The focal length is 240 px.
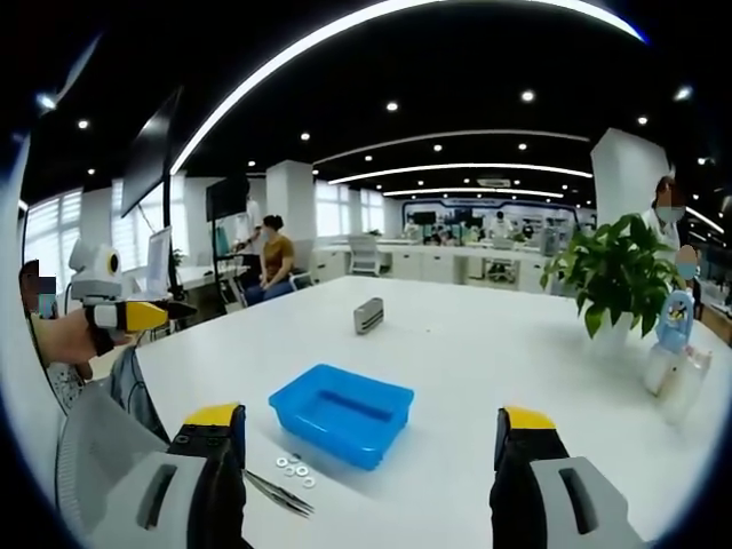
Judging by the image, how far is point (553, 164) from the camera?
308.2cm

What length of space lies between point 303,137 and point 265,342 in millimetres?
3496

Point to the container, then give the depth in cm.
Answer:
[341, 413], 32.7 cm

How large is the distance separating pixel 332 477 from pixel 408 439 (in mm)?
112

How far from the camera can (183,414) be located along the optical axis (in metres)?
0.279

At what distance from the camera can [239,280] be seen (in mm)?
2150

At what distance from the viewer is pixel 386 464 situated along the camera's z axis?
0.235 meters

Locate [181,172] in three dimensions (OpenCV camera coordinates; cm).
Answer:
(-317.7, -205.2, 278.4)

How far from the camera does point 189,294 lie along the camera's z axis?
2.119 meters

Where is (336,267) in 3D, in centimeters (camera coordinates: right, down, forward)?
(-44.6, -36.2, 333.0)

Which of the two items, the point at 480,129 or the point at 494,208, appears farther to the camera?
the point at 494,208

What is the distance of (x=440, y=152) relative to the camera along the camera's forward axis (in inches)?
149.83

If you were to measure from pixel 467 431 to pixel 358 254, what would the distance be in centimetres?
290.1

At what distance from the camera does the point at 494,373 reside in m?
0.397

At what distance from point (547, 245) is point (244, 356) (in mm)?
3221

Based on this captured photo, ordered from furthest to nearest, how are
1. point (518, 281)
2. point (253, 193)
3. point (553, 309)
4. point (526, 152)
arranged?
point (253, 193), point (526, 152), point (518, 281), point (553, 309)

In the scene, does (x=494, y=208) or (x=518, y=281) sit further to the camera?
(x=494, y=208)

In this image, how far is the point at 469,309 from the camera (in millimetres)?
759
